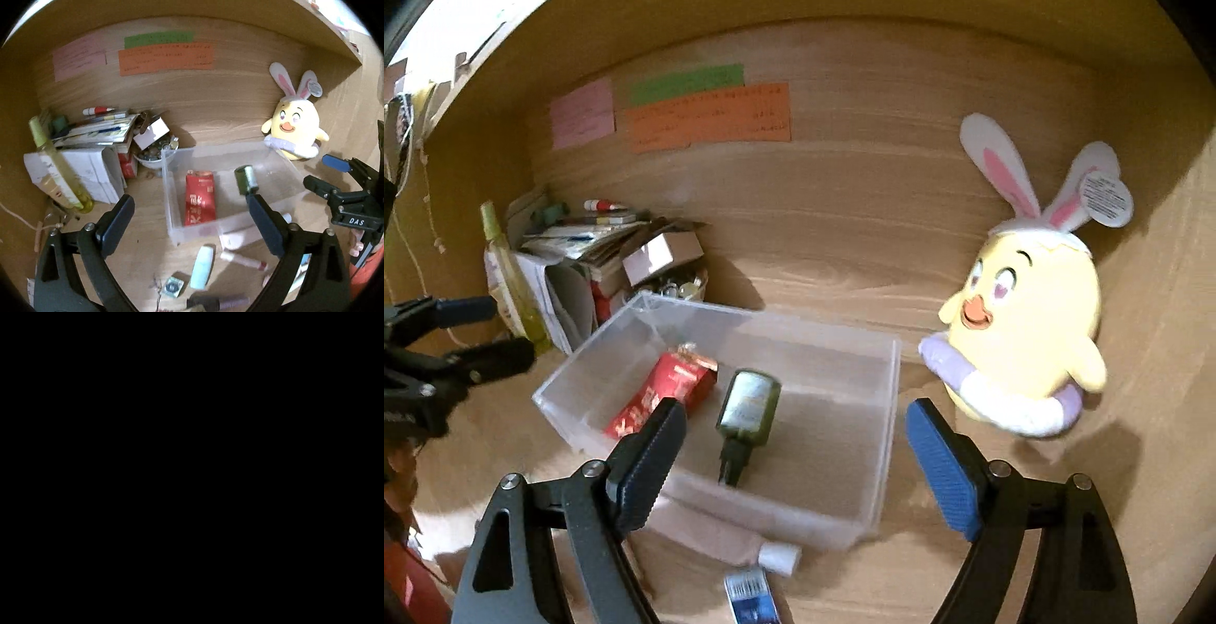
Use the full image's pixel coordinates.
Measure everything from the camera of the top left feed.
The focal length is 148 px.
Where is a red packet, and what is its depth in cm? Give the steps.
Position in the image: (200, 198)
Opposite edges: (185, 197), (214, 198)
Size in pixels = sqrt((214 - 185)**2 + (198 - 197)**2) = 29 px
True size ~ 5.5 cm
Depth = focal length * true size / size in pixels = 148 * 5.5 / 29 = 28.1 cm
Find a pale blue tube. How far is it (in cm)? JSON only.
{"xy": [202, 266], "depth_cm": 17.2}
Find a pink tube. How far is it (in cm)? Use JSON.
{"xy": [244, 260], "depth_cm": 17.5}
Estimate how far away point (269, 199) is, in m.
0.276
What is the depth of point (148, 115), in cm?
28.4
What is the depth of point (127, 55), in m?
0.238
